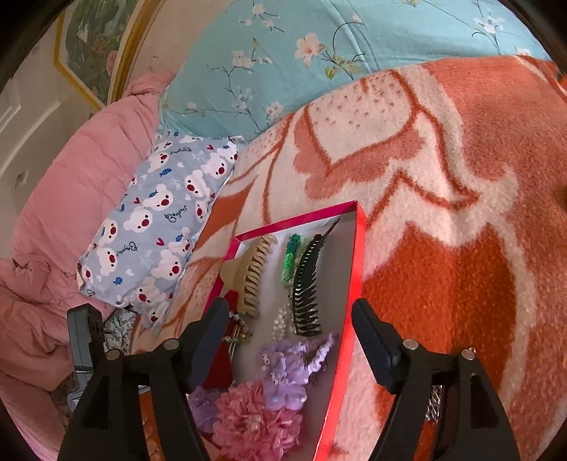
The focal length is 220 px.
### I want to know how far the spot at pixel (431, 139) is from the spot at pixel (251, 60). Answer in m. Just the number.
0.374

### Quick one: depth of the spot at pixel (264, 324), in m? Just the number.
0.236

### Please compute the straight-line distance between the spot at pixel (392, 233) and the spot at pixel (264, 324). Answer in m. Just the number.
0.171

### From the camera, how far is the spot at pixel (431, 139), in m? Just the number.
0.220

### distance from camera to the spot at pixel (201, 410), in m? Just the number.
0.167

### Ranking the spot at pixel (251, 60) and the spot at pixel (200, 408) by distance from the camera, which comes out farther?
spot at pixel (251, 60)

